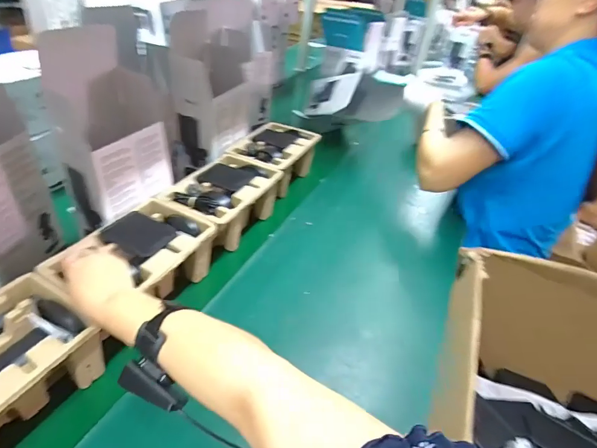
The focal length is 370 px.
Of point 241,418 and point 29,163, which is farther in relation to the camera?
point 29,163

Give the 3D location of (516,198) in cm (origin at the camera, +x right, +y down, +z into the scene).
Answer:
(45.2, -5.3, 81.6)

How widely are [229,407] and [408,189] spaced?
98.7cm

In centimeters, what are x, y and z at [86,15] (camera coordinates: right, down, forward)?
(-39.2, -38.4, 63.7)

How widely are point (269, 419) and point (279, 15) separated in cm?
147.4

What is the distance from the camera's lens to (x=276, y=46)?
4.938ft

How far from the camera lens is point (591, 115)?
744 mm

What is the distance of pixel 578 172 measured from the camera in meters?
0.777

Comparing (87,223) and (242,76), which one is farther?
(242,76)

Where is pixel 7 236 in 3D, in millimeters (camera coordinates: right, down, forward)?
(-446, 20, 518)

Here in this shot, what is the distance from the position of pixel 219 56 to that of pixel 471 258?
684 mm

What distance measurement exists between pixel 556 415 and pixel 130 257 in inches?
32.16

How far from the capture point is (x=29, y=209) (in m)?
0.553

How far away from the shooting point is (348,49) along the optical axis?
1.255 m

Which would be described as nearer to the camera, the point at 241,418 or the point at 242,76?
the point at 241,418

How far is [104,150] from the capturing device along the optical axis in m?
0.515

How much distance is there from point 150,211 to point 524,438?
29.76 inches

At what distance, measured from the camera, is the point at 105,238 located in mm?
527

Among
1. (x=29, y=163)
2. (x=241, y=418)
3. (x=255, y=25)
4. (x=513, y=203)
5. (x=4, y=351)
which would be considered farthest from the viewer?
(x=255, y=25)

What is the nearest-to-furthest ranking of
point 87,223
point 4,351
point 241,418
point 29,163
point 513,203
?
point 241,418, point 4,351, point 29,163, point 87,223, point 513,203

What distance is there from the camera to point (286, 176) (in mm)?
844

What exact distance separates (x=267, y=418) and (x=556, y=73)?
31.18 inches

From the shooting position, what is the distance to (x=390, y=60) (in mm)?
1627
